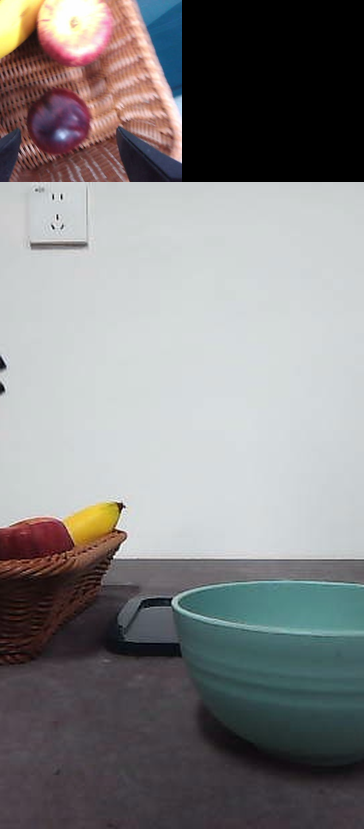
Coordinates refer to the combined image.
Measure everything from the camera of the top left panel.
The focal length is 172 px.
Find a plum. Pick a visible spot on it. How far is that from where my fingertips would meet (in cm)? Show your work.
Where the fingertips would meet: at (70, 132), depth ≈ 12.3 cm
Plum: at (59, 120), depth ≈ 13.7 cm
Ahead = object depth − fingertip depth = 13.7 − 12.3 = 1.4 cm
Right of the fingertips ≈ -0.9 cm
Down from the fingertips ≈ -0.6 cm
Total distance = √(ahead² + right² + down²) = √(1.4² + (-0.9)² + (-0.6)²) = 1.8 cm
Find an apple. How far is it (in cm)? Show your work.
Location: (74, 30)
Edge pixels: (38, 32), (111, 32)
Apparent size = 111 − 38 = 73 px
True size ≈ 6.4 cm
Distance from the camera = focal length × true size ÷ apparent size = 172 × 6.4 ÷ 73 = 15.1 cm
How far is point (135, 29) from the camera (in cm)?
16.3
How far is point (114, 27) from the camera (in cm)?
18.0
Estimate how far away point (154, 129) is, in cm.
17.2
